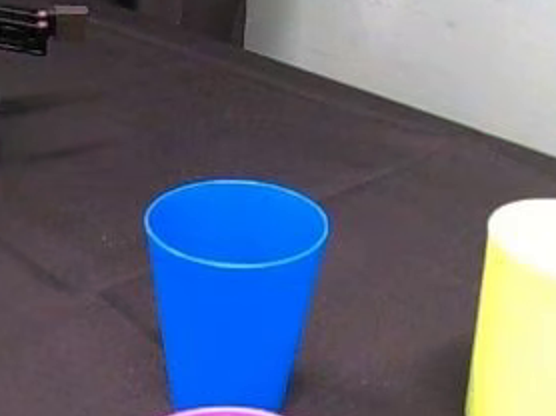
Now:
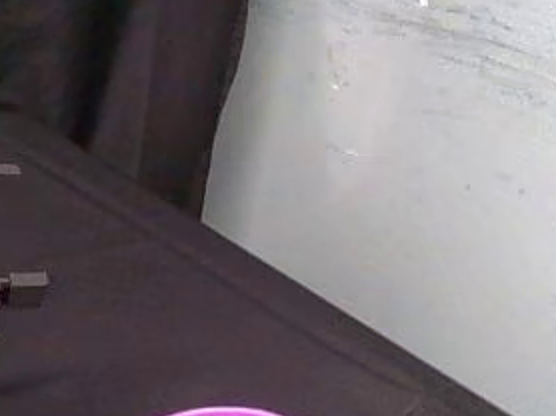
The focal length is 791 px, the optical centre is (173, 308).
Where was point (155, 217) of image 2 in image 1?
[193, 45]
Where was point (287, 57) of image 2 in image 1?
out of view
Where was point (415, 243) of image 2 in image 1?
[451, 68]
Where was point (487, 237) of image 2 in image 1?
[520, 45]
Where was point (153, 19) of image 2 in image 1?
out of view
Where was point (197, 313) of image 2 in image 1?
[234, 101]
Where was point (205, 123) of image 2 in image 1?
out of view
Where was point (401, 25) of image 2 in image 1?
out of view
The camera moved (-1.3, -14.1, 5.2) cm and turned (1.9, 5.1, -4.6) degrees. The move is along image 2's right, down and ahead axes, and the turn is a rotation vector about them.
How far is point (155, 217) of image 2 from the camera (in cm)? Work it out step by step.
In image 1: (193, 45)
Lens distortion: small
With the camera's turn undone = (193, 45) rotated by (-1.9, -5.1, 4.6) degrees = (143, 73)
Shift in y = 73 - 217 = -144 px
Pixels from centre = 73 - 308 = -235 px
Depth = (focal length * move down - pixels from centre * move ahead) / shift = (791 * (-14.1) - (-235) * 5.2) / (-144) = (-11153.1 - (-1222)) / (-144) = -9931.1 / (-144) = 69.0 cm
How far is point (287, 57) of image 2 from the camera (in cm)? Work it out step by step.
In image 1: out of view, so can't triangulate
Depth by eye: about 91.1 cm
